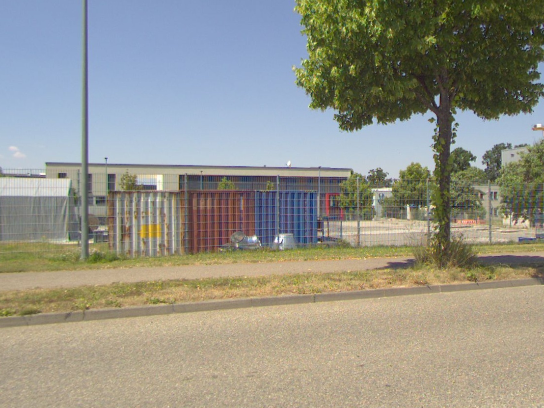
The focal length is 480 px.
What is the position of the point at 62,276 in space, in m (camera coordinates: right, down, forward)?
(-3.54, 1.19, 8.71)

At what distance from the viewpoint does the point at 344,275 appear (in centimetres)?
756

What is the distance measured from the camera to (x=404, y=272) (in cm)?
778

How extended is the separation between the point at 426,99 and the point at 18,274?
7961 millimetres

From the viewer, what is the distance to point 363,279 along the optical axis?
24.4 feet

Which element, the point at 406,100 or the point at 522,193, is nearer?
the point at 406,100

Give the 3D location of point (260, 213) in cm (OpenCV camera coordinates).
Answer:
(-35, 32, 1785)

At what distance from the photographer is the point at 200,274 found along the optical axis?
8.46 metres

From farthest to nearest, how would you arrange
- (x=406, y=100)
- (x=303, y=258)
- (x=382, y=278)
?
(x=303, y=258) → (x=406, y=100) → (x=382, y=278)

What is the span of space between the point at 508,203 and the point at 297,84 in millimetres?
44511

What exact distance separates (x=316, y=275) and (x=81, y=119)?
668cm

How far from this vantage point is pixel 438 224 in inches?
330

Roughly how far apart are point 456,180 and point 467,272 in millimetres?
50287

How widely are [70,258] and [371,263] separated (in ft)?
21.3

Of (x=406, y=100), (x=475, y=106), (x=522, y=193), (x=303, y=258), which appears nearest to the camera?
(x=406, y=100)

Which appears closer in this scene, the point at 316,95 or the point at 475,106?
the point at 316,95

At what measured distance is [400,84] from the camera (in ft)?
26.2

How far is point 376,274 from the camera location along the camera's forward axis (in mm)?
7745

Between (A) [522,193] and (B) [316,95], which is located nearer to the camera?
(B) [316,95]

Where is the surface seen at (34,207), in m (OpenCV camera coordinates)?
(-15.67, 0.24, 34.15)

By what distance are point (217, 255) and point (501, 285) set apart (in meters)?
6.33

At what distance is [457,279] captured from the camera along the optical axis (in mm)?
7516

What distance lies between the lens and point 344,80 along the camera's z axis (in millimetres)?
8063
